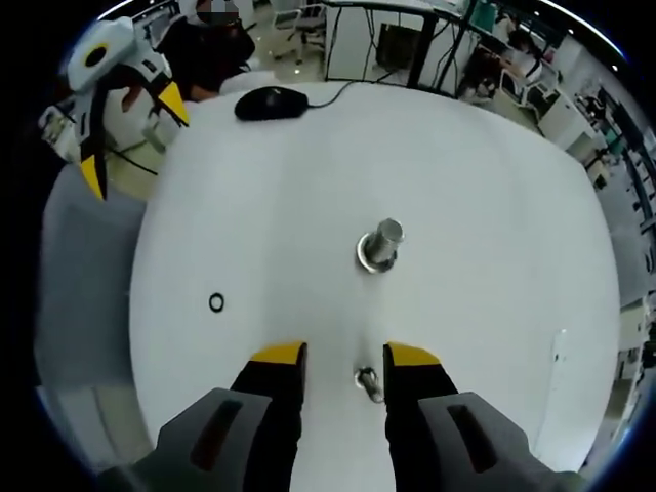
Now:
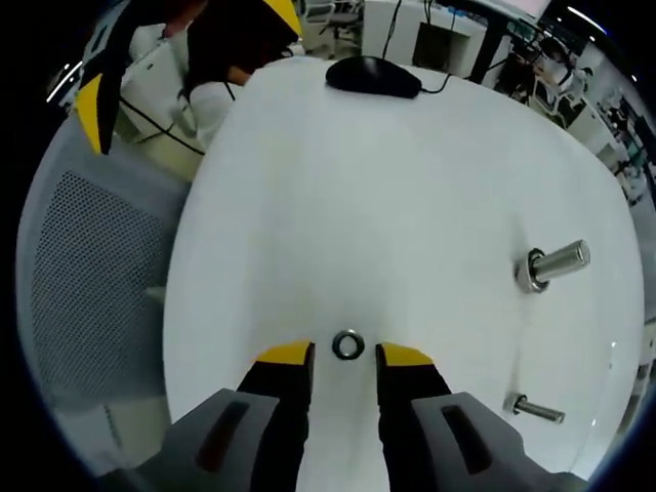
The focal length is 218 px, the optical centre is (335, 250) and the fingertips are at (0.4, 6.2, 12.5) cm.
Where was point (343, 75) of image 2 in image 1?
[248, 107]
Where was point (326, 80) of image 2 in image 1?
[238, 113]
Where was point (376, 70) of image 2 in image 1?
[273, 98]
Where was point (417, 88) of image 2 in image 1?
[305, 106]
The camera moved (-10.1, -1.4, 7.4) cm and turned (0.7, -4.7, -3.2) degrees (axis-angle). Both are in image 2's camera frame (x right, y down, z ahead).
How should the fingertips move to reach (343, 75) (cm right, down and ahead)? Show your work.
Same point in image 1: (248, 107)
Lens distortion: too large to triangulate
Estimated depth ≈ 17.9 cm
Right of the camera ≈ 0.9 cm
Down from the camera ≈ -18.9 cm
Offset = (right, down, depth) − fingertips = (0.9, -18.9, 17.9) − (0.4, 6.2, 12.5) = (0.5, -25.1, 5.4) cm
Would the fingertips close on that exact spot? no
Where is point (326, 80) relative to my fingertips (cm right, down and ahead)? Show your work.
Same point in image 1: (238, 113)
Lens distortion: too large to triangulate
Estimated depth ≈ 19.2 cm
Right of the camera ≈ -1.1 cm
Down from the camera ≈ -19.3 cm
Offset = (right, down, depth) − fingertips = (-1.1, -19.3, 19.2) − (0.4, 6.2, 12.5) = (-1.5, -25.5, 6.7) cm
Would the fingertips close on that exact spot? no
